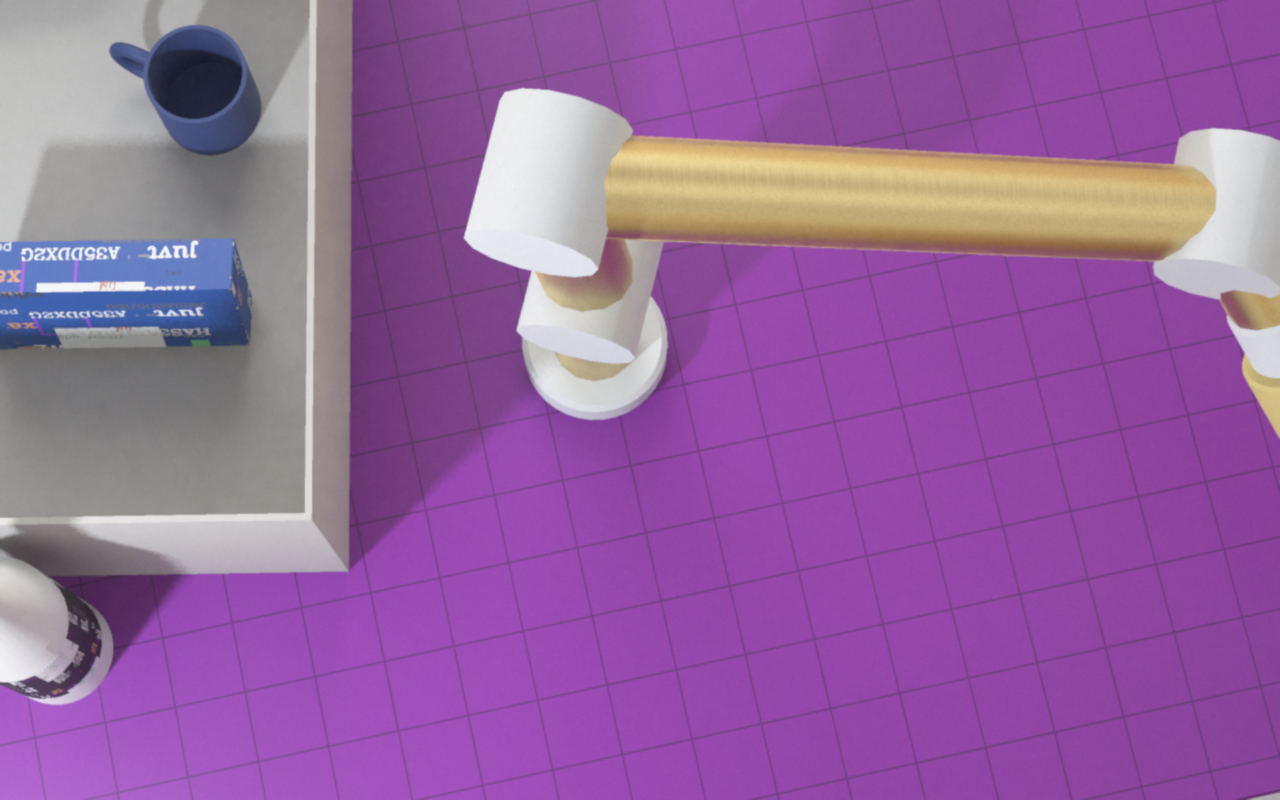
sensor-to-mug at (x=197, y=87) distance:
193cm.
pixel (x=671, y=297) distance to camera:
191cm.
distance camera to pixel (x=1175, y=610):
186cm.
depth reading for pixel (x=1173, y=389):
189cm.
